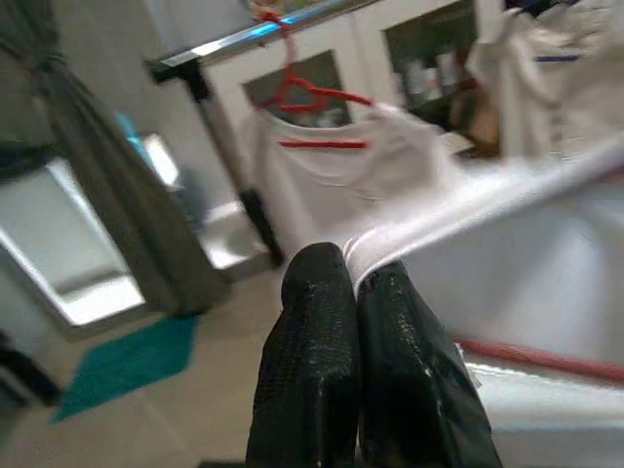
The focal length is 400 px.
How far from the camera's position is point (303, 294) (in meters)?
0.069

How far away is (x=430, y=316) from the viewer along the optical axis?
2.71 inches

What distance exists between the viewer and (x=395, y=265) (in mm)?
80

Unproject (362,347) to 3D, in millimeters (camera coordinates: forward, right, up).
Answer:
(65, 8, -18)

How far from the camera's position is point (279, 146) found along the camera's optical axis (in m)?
0.501

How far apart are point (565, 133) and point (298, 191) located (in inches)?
15.55

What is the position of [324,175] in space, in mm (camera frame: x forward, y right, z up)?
(481, 10, 72)

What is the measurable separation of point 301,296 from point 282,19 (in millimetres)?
419

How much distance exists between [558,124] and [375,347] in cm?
63.3

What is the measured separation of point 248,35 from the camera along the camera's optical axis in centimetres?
41.7

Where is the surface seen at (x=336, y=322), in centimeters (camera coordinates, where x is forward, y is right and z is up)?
(6.4, 0.3, -1.4)

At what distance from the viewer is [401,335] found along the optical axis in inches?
2.48

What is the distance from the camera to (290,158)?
1.639ft

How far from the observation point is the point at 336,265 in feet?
0.253

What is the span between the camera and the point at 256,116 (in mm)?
499

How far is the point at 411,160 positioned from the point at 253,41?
8.33 inches
